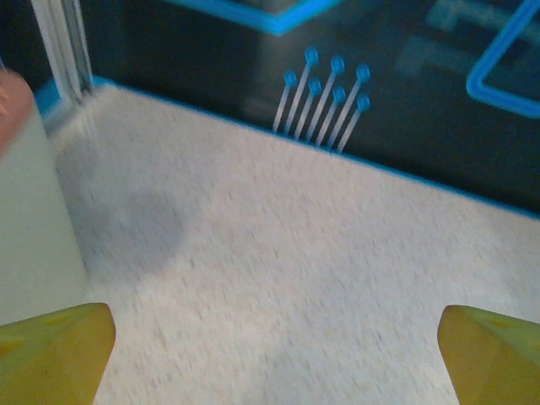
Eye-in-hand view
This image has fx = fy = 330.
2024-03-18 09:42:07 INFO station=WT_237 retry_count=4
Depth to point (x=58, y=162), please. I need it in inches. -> approx. 15.1 inches
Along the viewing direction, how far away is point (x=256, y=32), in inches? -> approx. 16.7 inches
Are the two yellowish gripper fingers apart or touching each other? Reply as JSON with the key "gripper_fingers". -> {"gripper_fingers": "apart"}
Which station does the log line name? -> WT_237
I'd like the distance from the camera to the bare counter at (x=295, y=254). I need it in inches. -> approx. 15.1 inches
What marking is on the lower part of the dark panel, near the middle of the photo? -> blue dots on pale lines
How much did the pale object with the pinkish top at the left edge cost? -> The photo doesn't show what it cost, so I can't tell.
